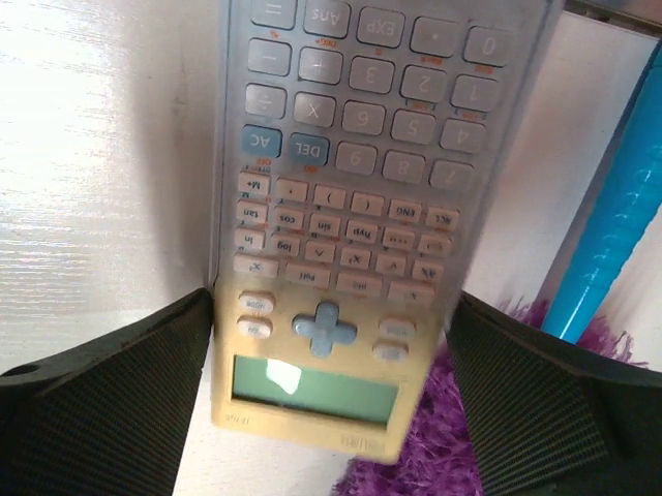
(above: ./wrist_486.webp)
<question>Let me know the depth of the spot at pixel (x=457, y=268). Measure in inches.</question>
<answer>4.6 inches</answer>
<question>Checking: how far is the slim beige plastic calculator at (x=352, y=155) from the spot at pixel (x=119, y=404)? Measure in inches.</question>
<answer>3.0 inches</answer>
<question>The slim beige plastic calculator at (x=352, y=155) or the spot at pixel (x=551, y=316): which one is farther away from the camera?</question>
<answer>The spot at pixel (x=551, y=316)</answer>
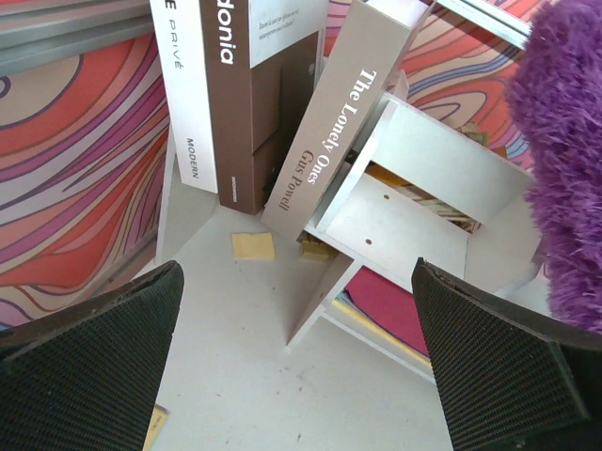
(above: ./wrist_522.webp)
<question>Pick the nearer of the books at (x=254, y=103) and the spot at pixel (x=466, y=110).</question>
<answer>The books at (x=254, y=103)</answer>
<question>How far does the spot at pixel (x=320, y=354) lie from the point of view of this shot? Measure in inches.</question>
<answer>23.0 inches</answer>
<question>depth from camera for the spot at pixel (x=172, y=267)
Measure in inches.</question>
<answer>5.4 inches</answer>
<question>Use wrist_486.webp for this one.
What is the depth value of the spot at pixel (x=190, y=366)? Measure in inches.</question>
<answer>4.9 inches</answer>
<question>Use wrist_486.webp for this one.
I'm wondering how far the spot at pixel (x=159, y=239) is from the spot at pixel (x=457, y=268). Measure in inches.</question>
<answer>3.8 inches</answer>
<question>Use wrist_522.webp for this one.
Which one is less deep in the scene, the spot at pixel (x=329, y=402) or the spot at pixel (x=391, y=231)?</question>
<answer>The spot at pixel (x=391, y=231)</answer>
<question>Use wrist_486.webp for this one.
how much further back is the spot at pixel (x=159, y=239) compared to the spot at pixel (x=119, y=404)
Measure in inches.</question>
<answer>2.1 inches</answer>
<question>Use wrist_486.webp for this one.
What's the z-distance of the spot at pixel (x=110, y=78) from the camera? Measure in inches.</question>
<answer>4.3 inches</answer>
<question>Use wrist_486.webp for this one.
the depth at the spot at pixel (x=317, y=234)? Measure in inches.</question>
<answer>4.4 inches</answer>
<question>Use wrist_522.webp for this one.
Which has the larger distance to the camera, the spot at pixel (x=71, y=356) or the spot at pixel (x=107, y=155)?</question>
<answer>The spot at pixel (x=107, y=155)</answer>
